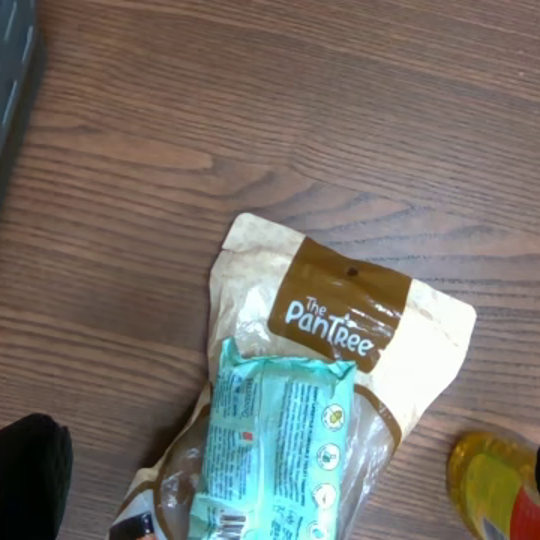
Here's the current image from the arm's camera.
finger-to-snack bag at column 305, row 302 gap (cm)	17.7
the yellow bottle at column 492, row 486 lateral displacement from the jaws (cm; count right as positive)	10.3
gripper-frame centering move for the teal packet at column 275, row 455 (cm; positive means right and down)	(-1.0, 11.6)
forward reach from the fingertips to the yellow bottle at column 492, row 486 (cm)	10.7
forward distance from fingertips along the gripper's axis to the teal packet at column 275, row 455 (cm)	10.6
